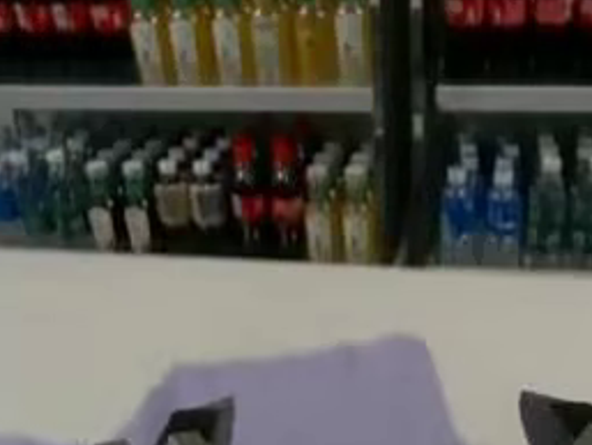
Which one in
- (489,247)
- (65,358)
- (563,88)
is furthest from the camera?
(489,247)

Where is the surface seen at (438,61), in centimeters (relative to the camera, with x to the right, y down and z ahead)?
(23.8, -26.3, 126.5)

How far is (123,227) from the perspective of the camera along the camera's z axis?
155.7 centimetres

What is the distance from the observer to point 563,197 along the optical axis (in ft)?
4.230

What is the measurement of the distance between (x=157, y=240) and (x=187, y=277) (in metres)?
0.981

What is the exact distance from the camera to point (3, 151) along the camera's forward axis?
5.375ft

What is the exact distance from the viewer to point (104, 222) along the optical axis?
1542mm

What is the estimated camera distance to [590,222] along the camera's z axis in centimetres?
129.3

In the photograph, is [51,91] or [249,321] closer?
[249,321]

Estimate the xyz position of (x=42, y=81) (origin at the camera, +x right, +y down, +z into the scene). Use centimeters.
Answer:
(-44.6, -24.6, 146.8)

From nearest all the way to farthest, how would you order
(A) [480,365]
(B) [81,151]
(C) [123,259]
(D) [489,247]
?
1. (A) [480,365]
2. (C) [123,259]
3. (D) [489,247]
4. (B) [81,151]

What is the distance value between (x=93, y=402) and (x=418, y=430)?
0.186 metres

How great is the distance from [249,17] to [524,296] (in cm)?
95.9

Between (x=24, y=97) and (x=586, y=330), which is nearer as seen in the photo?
(x=586, y=330)

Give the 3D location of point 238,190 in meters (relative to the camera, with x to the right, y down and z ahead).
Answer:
(-0.100, -0.056, 1.445)

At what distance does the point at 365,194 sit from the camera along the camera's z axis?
140.1 centimetres

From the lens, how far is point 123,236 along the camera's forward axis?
155.8 cm

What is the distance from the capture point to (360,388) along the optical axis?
16.70 inches

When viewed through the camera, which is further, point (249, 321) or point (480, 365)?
point (249, 321)

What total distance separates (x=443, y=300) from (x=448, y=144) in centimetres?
101.5

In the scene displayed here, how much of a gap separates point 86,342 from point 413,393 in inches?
8.50

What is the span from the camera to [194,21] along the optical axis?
136.9cm

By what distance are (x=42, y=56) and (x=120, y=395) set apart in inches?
45.31
